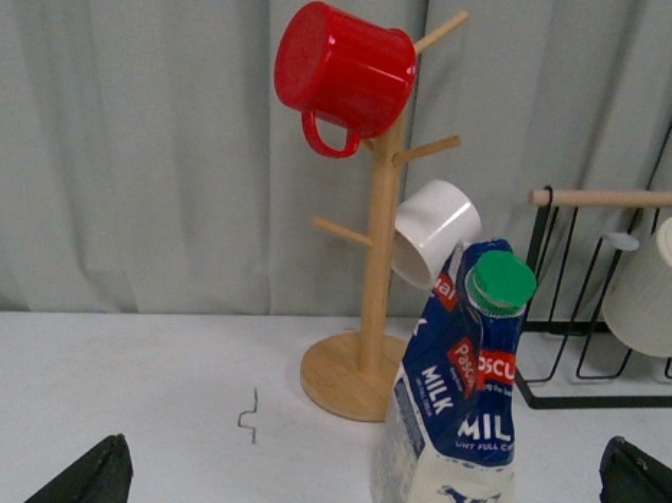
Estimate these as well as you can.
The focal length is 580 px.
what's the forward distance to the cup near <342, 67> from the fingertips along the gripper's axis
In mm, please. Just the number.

301

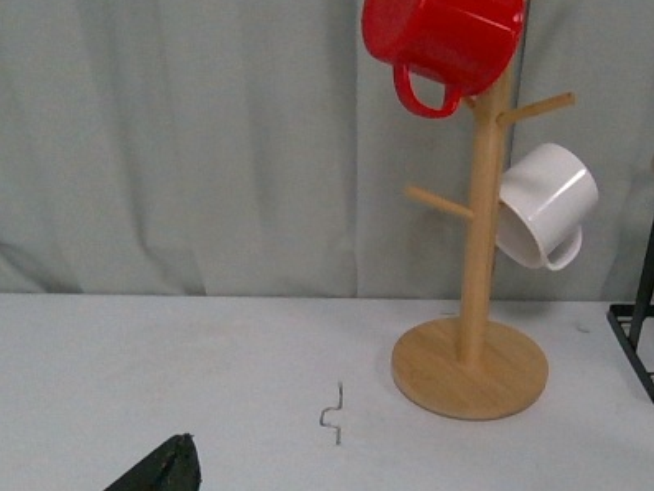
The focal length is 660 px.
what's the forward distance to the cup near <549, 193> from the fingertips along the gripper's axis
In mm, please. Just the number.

365

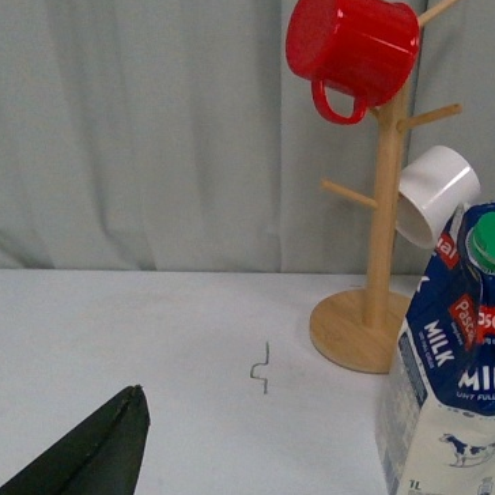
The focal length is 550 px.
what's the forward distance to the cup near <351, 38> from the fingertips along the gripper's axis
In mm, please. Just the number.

302

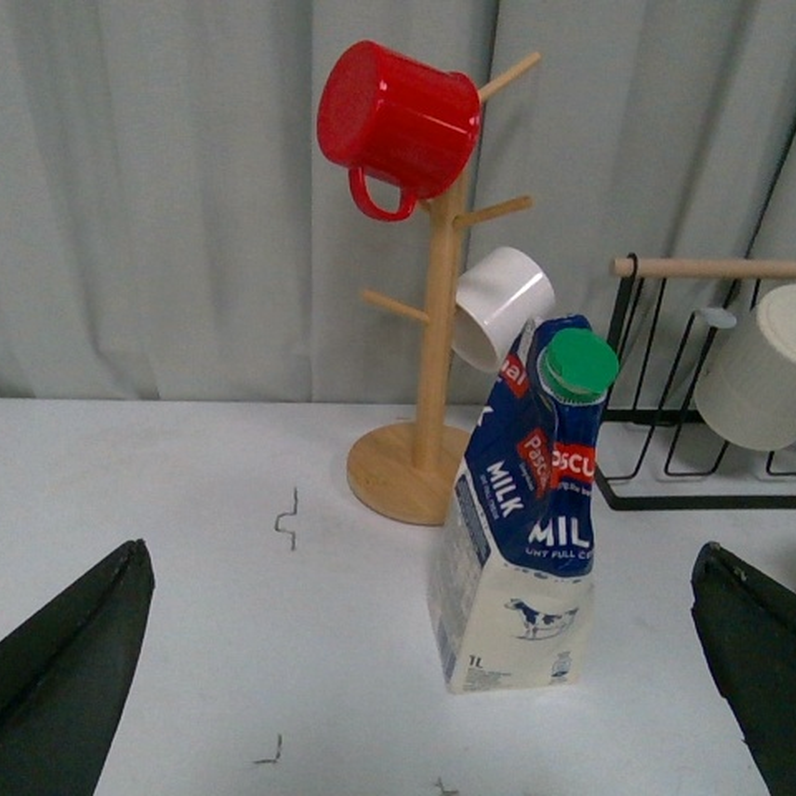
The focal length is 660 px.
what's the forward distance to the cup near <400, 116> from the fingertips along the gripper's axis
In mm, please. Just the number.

302

